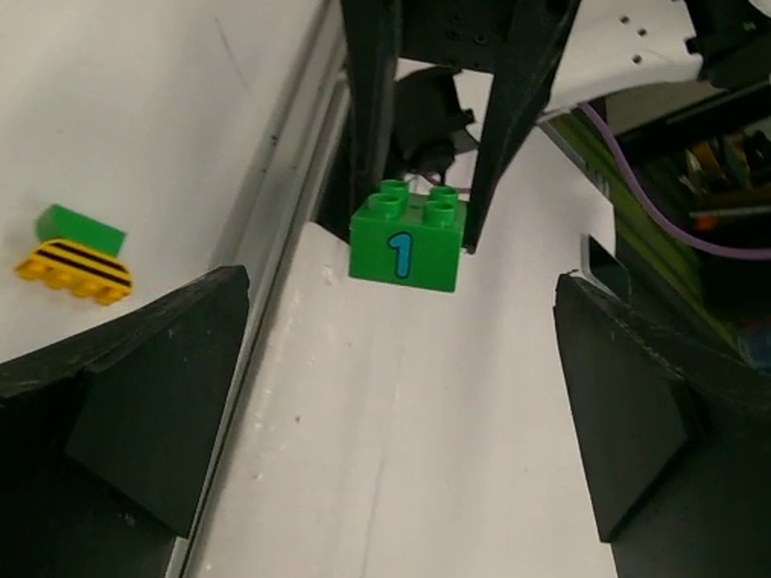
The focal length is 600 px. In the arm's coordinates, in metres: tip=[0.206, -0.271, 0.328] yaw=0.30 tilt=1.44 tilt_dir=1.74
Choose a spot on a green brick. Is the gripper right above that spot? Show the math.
Green brick: pixel (406, 235)
Spot straight below the gripper: (24, 428)
Gap right in the picture ≈ 0.011 m
Gap up in the picture ≈ 0.021 m
Picture right, in the arm's axes = (cos(yaw), sin(yaw)) = (cos(0.30), sin(0.30)) = (0.955, 0.296)
Picture up, in the arm's axes = (-sin(yaw), cos(yaw)) = (-0.296, 0.955)
Move = gap right × picture right + gap up × picture up = 0.011 × (0.955, 0.296) + 0.021 × (-0.296, 0.955) = (0.004, 0.023) m
New position = tip + move = (0.206, -0.271) + (0.004, 0.023) = (0.210, -0.248) m
Length of the move = √(0.004² + 0.023²) = 0.023 m
Lined up (within 0.02 m)? 0.023 ≥ 0.02, so no
